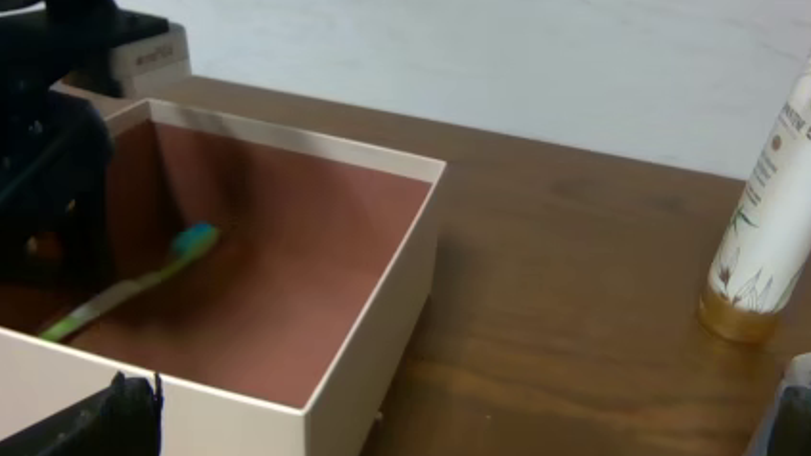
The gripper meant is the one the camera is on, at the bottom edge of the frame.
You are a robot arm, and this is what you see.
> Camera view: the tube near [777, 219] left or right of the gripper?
right
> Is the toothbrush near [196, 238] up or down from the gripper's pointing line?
down
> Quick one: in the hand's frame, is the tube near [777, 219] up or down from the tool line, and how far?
2.9 inches down
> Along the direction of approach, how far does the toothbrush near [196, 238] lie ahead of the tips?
10.9 inches
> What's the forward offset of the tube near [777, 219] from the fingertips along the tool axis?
9.1 inches
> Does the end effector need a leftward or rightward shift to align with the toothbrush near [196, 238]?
left
